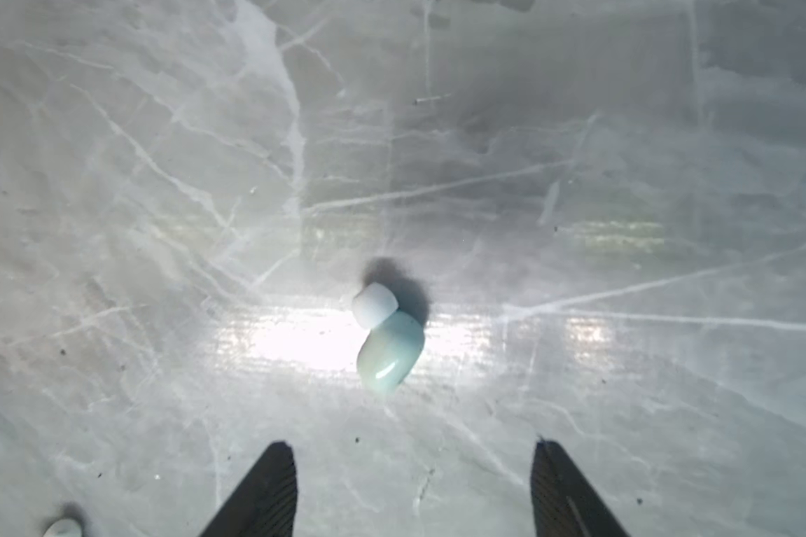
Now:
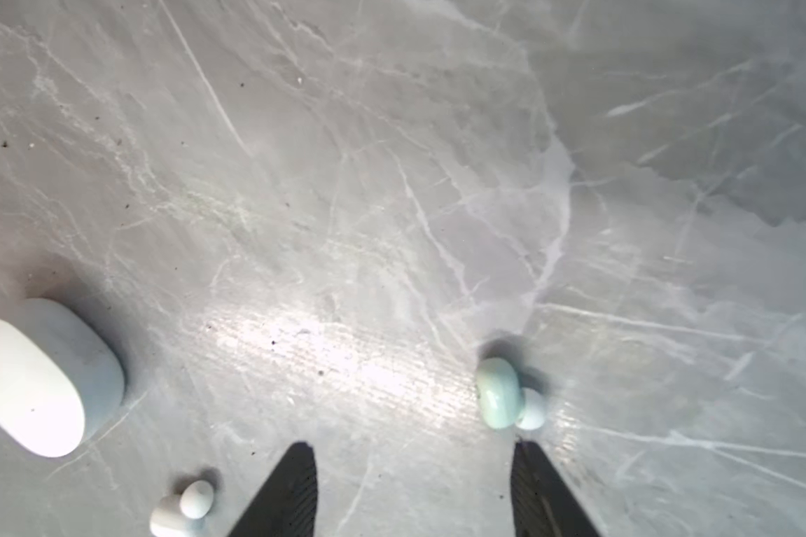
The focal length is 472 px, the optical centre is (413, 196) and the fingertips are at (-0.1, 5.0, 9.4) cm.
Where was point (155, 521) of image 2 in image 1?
out of view
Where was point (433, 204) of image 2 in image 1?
[147, 132]
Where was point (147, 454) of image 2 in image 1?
[5, 509]
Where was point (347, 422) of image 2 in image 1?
[172, 412]
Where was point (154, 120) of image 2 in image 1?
out of view
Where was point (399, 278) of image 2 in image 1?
[151, 233]
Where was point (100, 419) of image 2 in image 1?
out of view
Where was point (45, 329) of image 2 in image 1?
out of view
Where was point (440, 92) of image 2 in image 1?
out of view
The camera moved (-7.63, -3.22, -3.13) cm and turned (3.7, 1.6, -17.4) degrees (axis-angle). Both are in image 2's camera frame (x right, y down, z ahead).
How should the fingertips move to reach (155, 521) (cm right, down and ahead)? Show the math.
Same point in image 1: out of view, so can't triangulate
Estimated depth ≈ 19.0 cm
Right of the camera ≈ -10.4 cm
Down from the camera ≈ 12.3 cm
From the fingertips = (right, down, depth) - fingertips = (-10.4, 12.3, 19.0) - (-0.1, 5.0, 9.4) = (-10.3, 7.3, 9.6) cm
Would closing now pinch that exact spot? no
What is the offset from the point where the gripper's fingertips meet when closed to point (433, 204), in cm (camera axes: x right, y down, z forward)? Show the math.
Same point in image 1: (147, 132)
Lens distortion: small
With the camera's turn undone = (147, 132) rotated by (-3.7, -1.6, 17.4) degrees = (160, 83)
Disparity in x = 160 - 433 = -273 px
Pixels from centre = 160 - 413 = -253 px
Depth = (focal length * move right - pixels from centre * move ahead) / disparity = (472 * (-7.63) - (-253) * (-3.13)) / (-273) = (-3601.36 - 791.89) / (-273) = -4393.25 / (-273) = 16.1 cm
Right of the camera = (x - centre x) * depth / focal length = (433 - 413) * 16.1 / 472 = 0.7 cm
Down from the camera = (y - centre y) * depth / focal length = (204 - 196) * 16.1 / 472 = 0.3 cm
From the fingertips = (right, down, depth) - fingertips = (0.7, 0.3, 16.1) - (-0.1, 5.0, 9.4) = (0.8, -4.7, 6.7) cm
Would closing now pinch that exact spot? no
